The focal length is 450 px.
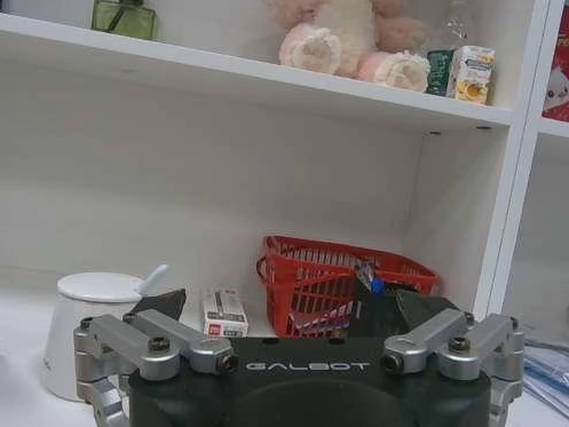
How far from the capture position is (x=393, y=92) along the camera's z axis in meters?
0.518

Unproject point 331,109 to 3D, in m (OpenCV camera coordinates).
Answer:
(0.067, -0.151, 0.643)

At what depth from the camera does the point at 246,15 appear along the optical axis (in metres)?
0.716

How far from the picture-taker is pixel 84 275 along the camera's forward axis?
17.19 inches

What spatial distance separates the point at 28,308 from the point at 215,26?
50.2 centimetres

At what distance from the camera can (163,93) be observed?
718 mm

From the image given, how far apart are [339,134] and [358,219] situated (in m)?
0.152

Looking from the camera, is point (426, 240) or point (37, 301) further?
point (426, 240)

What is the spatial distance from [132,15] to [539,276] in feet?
2.764

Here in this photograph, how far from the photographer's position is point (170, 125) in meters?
0.728

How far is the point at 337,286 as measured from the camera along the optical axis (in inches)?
23.92

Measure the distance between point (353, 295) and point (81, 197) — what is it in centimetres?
46.4

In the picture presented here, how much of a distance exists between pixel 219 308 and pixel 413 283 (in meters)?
0.272

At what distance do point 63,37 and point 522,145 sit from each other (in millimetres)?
543

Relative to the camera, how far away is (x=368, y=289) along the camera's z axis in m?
0.527

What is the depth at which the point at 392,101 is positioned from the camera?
520 millimetres

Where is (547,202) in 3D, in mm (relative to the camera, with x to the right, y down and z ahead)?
(483, -22, 832)

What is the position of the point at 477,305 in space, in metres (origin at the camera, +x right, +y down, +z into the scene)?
(0.242, 0.115, 0.572)

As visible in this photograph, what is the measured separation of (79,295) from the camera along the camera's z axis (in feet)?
1.270

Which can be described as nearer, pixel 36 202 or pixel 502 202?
pixel 502 202

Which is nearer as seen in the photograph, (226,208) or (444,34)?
(444,34)
